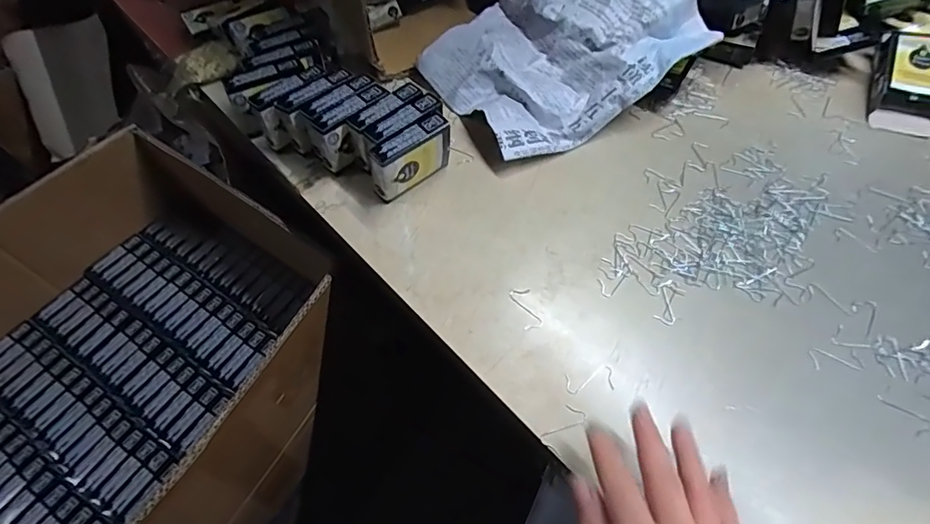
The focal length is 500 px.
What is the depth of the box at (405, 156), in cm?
42.7
